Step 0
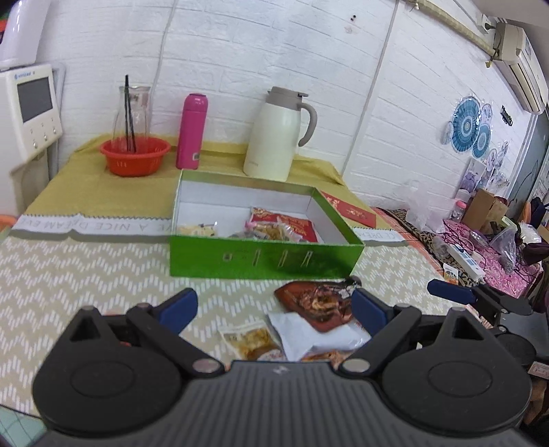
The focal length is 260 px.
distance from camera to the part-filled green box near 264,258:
13 inches.
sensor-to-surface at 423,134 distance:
36 inches.
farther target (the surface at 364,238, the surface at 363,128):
The surface at 363,128.
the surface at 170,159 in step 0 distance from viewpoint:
25 inches.
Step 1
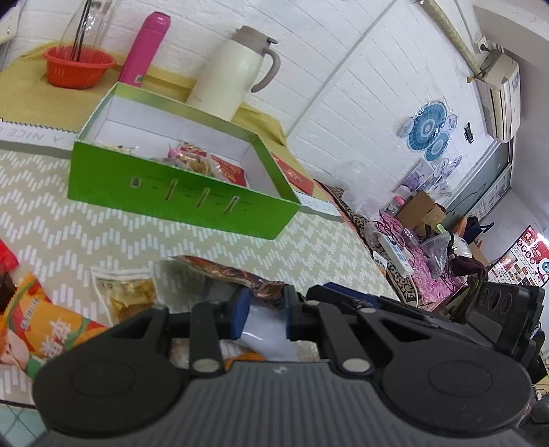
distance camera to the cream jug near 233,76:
20 inches.
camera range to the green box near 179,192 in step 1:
10 inches.
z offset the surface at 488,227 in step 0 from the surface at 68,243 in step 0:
34 inches.
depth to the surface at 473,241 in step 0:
40 inches.
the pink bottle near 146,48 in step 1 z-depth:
15 inches.
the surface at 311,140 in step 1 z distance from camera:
35 inches.
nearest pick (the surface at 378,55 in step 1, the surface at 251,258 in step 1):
The surface at 251,258 in step 1.
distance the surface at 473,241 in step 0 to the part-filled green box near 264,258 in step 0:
46 inches.
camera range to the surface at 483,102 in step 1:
42 inches.
